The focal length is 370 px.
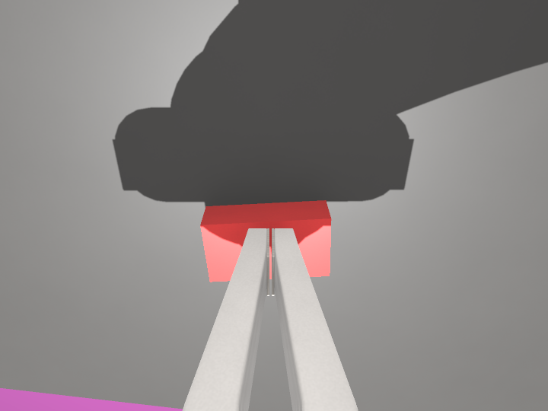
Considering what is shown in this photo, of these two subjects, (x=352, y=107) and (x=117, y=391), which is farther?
(x=117, y=391)

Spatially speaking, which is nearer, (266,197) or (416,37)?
(416,37)

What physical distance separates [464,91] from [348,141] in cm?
5.4

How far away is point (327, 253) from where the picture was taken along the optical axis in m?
0.182

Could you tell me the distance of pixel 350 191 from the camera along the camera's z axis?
0.186 m

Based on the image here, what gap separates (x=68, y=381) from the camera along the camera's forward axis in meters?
0.252

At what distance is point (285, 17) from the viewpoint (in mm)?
148

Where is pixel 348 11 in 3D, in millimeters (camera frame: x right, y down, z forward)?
(29, -77, 147)

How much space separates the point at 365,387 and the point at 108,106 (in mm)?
240

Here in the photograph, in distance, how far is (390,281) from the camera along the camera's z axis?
8.43 inches

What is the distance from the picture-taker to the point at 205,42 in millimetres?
152

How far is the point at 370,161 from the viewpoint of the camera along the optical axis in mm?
178

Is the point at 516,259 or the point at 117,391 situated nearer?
the point at 516,259

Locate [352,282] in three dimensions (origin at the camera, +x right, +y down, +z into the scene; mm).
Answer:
(45, 45, 214)

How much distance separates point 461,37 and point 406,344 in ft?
0.596

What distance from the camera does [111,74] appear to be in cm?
15.7

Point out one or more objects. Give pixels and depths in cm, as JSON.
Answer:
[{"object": "block", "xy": [238, 218], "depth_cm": 17.6}]

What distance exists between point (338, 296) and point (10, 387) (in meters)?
0.233
